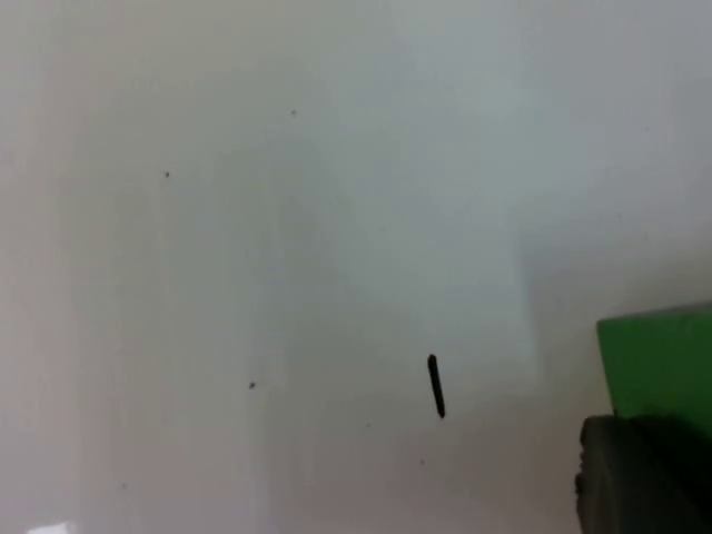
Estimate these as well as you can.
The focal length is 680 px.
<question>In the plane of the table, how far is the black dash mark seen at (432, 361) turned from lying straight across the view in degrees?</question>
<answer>81</answer>
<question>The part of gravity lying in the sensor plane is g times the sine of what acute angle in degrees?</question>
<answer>10</answer>
